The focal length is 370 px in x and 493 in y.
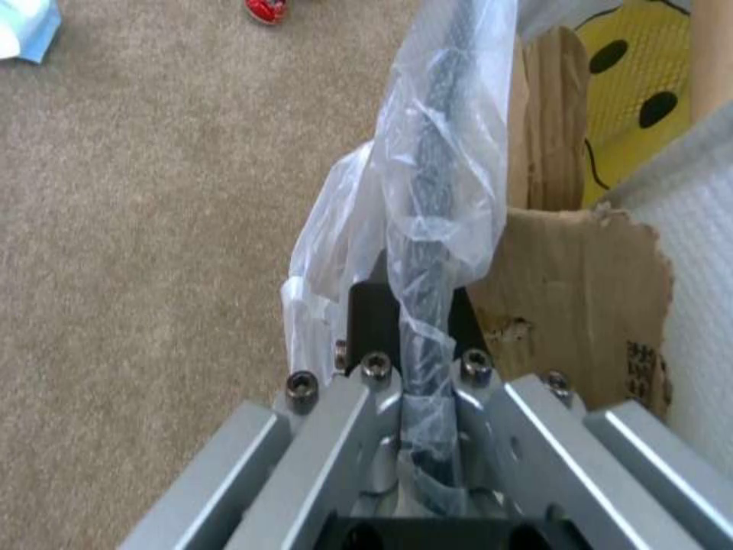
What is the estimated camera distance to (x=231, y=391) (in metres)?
0.352

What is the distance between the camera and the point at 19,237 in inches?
14.04

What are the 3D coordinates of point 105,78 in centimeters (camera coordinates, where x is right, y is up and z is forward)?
(-30.3, 17.4, 42.9)

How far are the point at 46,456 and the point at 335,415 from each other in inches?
13.98

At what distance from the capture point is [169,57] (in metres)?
0.457

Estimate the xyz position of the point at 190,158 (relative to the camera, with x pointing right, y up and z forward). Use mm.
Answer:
(-198, 101, 419)

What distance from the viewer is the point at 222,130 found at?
0.440m

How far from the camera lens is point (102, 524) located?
11.84 inches

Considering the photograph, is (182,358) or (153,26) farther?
(153,26)

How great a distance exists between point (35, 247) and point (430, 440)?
1.403 ft

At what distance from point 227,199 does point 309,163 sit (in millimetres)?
101

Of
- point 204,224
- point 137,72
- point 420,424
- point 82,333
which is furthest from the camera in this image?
point 137,72

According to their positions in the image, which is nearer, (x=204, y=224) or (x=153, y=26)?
(x=204, y=224)

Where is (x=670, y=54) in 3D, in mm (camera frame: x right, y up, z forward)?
(127, 69, 153)

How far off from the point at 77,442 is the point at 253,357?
153mm

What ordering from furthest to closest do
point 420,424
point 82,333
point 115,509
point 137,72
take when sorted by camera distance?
point 137,72, point 82,333, point 115,509, point 420,424

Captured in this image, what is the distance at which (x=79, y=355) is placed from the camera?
0.335 m

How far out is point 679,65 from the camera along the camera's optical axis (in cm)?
15.3

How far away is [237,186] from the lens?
0.421 meters

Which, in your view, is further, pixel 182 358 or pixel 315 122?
pixel 315 122

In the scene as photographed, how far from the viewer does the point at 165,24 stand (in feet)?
1.546

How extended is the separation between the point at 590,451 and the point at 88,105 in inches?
20.56

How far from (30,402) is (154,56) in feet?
1.036
